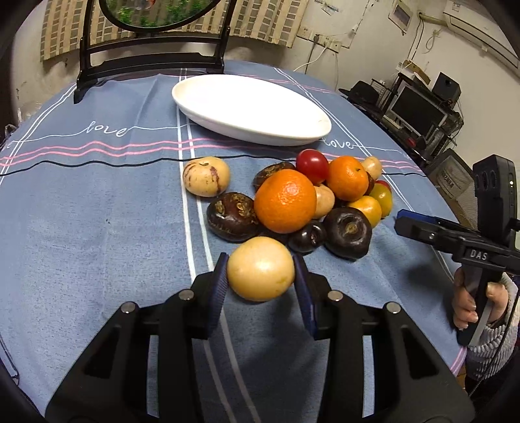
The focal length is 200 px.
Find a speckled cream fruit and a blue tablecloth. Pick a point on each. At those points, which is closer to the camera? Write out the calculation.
Speckled cream fruit: pixel (206, 176), depth ~ 15.5 cm
Blue tablecloth: pixel (97, 234), depth ~ 11.7 cm
Compare the depths: 11.7 < 15.5
Closer: blue tablecloth
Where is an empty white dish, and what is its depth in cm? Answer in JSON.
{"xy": [250, 109], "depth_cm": 30.8}
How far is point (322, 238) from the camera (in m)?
0.153
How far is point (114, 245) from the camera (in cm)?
11.8
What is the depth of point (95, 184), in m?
0.142
